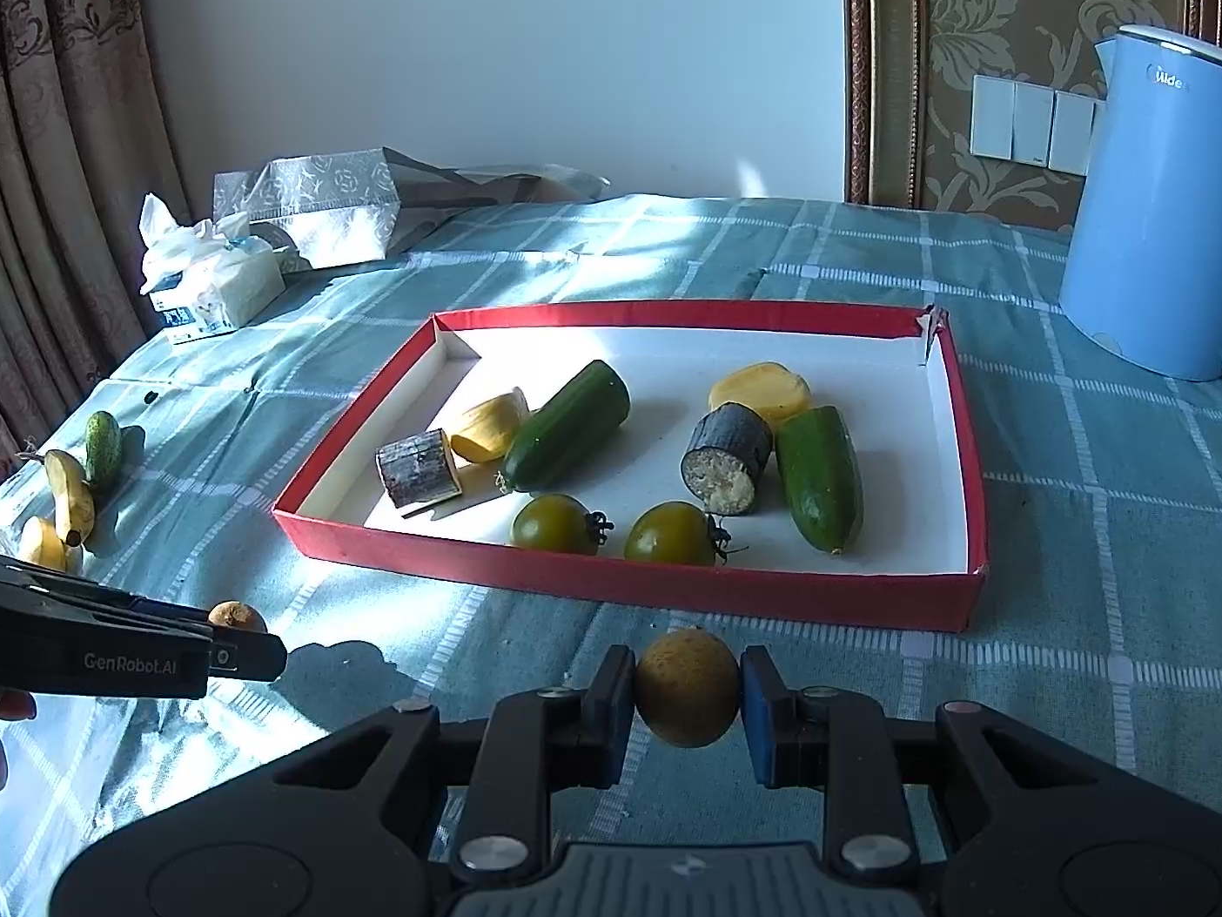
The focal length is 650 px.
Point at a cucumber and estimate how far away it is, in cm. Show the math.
Pixel: (583, 414)
Edge pixels: (502, 489), (621, 380)
Apparent size = sqrt((621 - 502)^2 + (489 - 380)^2) = 161 px
Actual size ≈ 7.8 cm
Depth = focal length * actual size / apparent size = 650 * 7.8 / 161 = 31.5 cm
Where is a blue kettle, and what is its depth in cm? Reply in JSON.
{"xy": [1163, 286], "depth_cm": 32.4}
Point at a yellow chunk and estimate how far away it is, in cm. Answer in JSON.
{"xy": [767, 387], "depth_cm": 30.7}
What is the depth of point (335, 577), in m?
0.279
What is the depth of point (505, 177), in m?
0.634
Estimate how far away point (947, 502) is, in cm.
27.4
